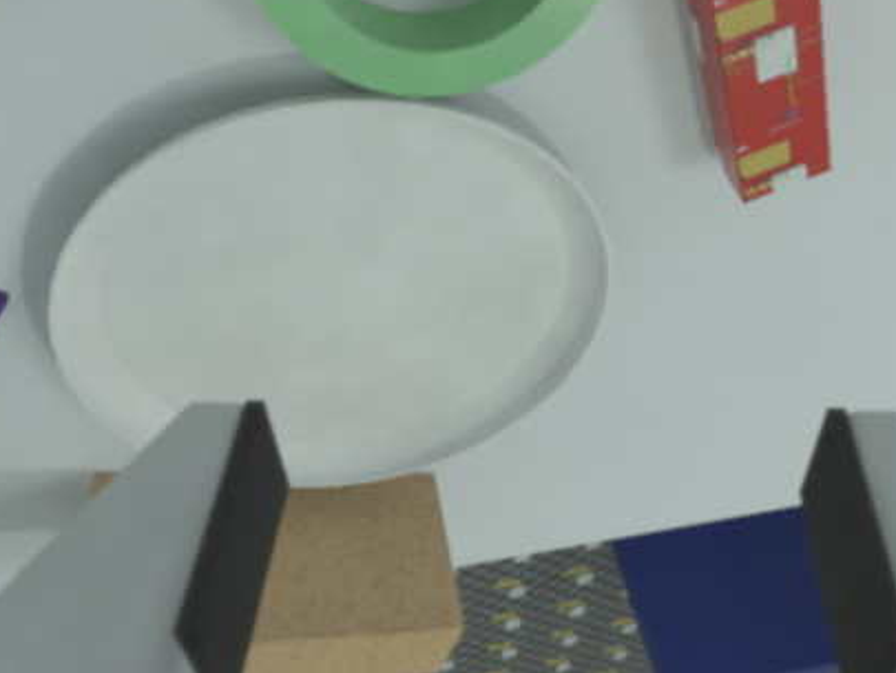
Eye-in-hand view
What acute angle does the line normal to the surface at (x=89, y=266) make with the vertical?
roughly 28°
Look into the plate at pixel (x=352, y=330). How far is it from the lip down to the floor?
roughly 0.5 in
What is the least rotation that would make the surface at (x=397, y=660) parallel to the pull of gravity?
roughly 90°
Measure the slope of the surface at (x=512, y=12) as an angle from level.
roughly 89°
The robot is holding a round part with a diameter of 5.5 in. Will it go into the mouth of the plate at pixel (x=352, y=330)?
yep
